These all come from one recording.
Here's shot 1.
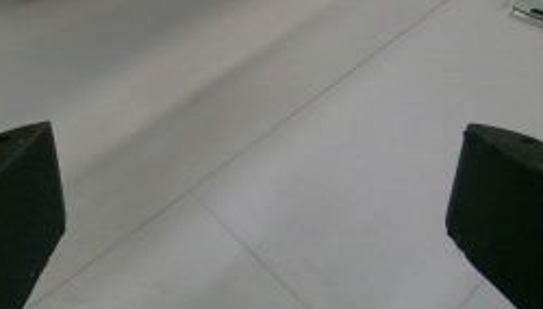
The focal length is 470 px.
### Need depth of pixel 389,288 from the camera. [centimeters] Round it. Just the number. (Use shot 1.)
16

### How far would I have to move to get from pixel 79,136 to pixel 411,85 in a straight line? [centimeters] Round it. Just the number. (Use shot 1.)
14

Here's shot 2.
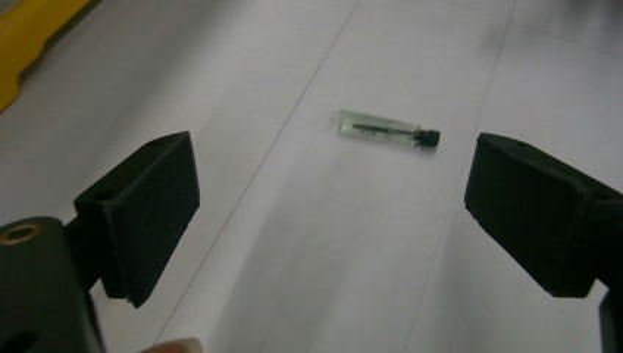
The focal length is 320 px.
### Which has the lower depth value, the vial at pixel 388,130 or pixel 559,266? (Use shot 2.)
pixel 559,266

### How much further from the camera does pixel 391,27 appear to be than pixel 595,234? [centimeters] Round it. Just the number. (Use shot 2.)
14

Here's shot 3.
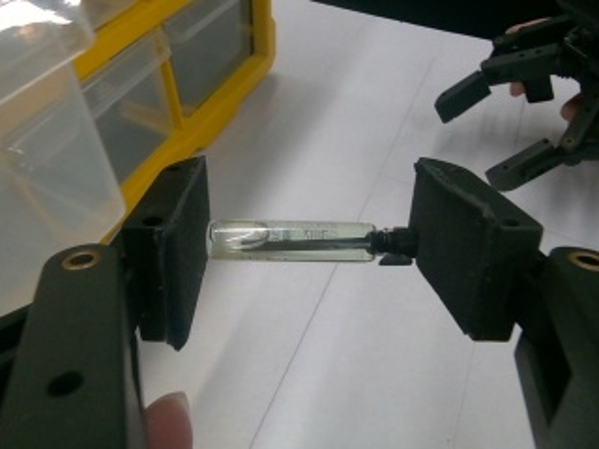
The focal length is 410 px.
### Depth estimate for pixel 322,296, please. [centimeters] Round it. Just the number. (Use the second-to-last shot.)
14

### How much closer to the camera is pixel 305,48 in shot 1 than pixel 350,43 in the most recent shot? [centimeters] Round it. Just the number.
22

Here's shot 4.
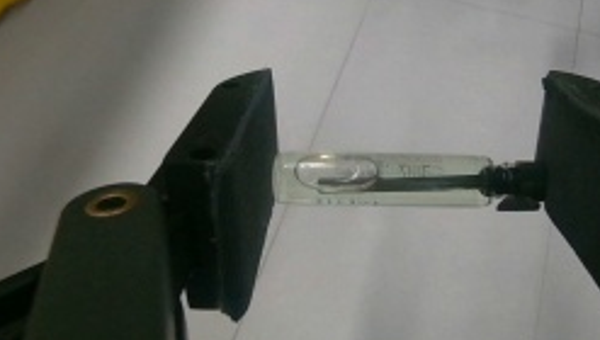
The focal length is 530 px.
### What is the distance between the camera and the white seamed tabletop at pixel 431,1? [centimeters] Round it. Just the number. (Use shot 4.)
23

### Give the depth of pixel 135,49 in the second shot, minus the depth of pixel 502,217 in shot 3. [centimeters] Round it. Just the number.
11

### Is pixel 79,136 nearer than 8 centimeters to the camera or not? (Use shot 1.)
No

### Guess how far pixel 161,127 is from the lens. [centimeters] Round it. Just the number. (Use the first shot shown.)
19

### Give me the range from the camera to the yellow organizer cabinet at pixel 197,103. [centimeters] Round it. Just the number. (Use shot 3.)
32

